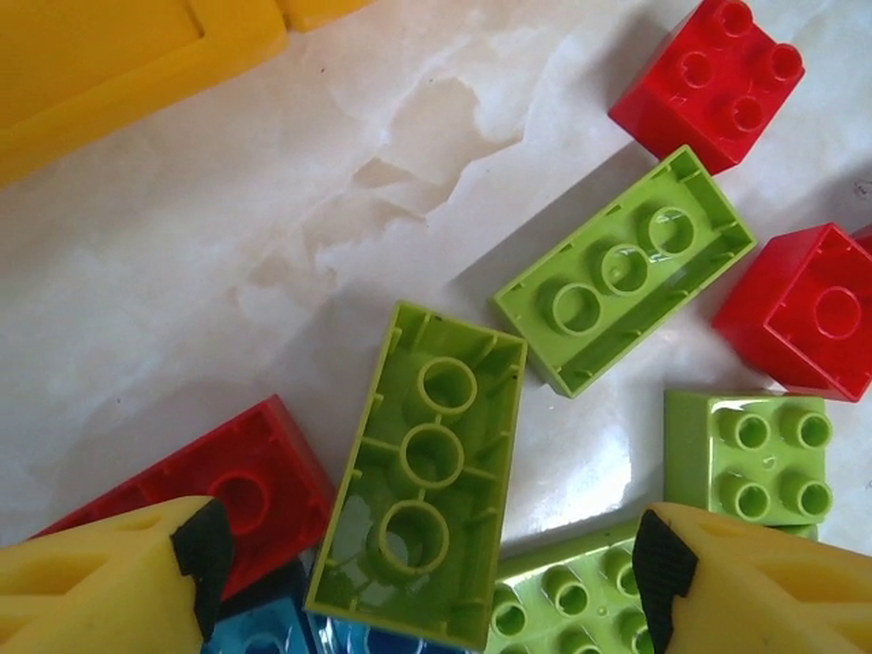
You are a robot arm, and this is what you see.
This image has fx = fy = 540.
Question: teleop check: sideways distance from claw to the lime green lego seen at (634, 265)? A rough figure will do.
Answer: right: 5 cm

Question: How far apart are the jaw tips and the lime green brick seen at (743, 453)? A rough figure will do.
Answer: approx. 8 cm

Question: What move in the gripper's own frame would carry the fingertips to the red oblong studded plastic brick seen at (795, 316)? A rough figure will do.
Answer: right: 9 cm, up: 2 cm, forward: 5 cm

Question: Along the gripper's pointing direction, would the lime green lego seen at (634, 265) lie beyond a 13 cm advance? (Y/N)
Answer: N

